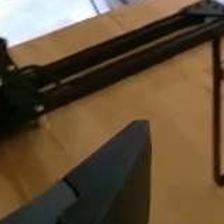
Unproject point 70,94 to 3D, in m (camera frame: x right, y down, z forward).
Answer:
(-0.051, -0.024, 0.602)

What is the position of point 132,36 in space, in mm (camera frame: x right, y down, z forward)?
(32, -113, 681)

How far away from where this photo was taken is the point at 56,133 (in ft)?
1.835

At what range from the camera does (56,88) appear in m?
0.613

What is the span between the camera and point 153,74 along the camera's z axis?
0.620 meters

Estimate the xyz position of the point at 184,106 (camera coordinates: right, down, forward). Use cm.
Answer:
(9.1, -0.6, 55.9)

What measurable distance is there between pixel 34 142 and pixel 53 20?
6.703 feet

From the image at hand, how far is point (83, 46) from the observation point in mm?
699

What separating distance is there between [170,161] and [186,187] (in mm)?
41

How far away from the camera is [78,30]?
73.9 cm

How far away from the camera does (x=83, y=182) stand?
0.076 metres

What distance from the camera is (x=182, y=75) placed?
608 mm

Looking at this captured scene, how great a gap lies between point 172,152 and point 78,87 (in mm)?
167

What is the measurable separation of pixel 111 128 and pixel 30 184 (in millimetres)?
111

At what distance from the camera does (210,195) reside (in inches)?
17.87

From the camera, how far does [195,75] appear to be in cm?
60.4
